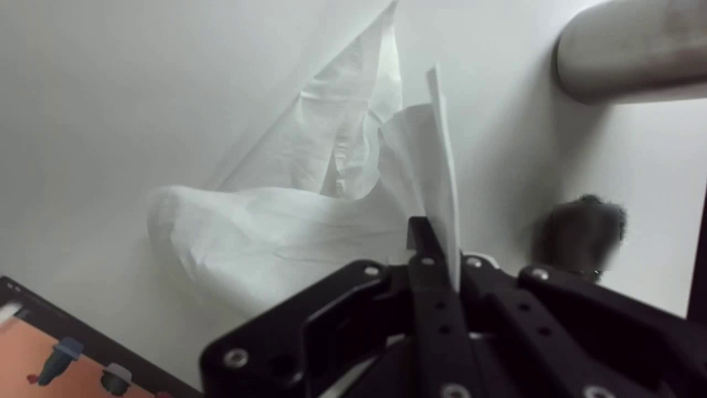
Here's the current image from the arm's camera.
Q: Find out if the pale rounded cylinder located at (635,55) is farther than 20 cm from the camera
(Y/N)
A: Y
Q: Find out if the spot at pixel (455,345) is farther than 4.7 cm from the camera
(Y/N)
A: Y
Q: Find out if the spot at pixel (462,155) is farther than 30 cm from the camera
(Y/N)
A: Y
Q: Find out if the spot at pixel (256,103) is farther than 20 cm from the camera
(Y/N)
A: Y
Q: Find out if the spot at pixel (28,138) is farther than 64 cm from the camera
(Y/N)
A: N
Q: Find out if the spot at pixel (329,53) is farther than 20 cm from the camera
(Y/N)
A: Y
